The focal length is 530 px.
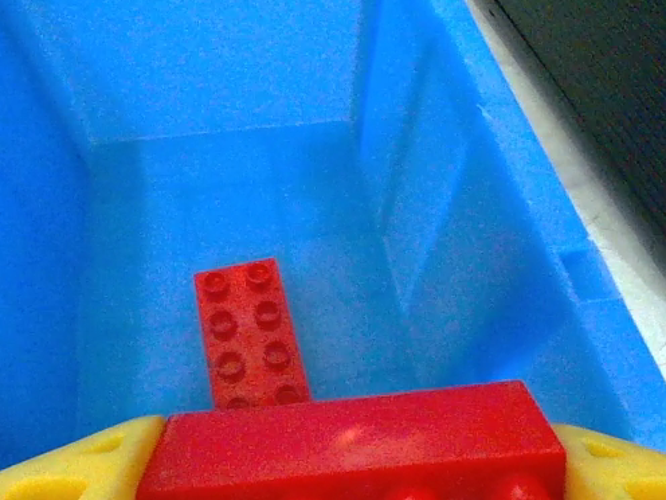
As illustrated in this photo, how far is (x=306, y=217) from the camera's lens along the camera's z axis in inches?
9.43

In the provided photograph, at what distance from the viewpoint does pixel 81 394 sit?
0.192 m

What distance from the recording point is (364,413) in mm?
84

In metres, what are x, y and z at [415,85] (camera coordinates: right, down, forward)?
(0.027, -0.053, 0.171)

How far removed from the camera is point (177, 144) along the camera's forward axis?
25.6 cm

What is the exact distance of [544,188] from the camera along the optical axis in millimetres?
113

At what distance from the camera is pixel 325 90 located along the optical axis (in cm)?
25.2

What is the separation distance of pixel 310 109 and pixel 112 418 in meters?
0.162

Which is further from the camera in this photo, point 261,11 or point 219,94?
point 219,94

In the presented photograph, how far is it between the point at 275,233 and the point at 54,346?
0.096 metres

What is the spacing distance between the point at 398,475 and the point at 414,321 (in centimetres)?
12.9

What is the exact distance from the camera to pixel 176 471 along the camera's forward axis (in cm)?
7.6

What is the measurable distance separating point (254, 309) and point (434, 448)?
0.121 metres

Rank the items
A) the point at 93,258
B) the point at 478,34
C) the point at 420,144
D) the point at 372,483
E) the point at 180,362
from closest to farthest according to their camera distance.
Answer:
the point at 372,483 → the point at 478,34 → the point at 420,144 → the point at 180,362 → the point at 93,258

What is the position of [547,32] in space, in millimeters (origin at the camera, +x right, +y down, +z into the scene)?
(114, -115, 275)

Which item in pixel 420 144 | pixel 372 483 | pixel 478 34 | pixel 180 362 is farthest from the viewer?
pixel 180 362

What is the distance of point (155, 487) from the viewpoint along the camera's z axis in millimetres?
74

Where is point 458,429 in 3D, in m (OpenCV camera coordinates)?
(0.019, 0.027, 0.079)

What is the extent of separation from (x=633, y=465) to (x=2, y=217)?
171mm

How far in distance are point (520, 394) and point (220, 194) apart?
185 mm

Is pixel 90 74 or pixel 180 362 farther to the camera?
pixel 90 74

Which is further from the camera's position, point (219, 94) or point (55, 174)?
point (219, 94)

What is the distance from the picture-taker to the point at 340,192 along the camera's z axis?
24.8cm
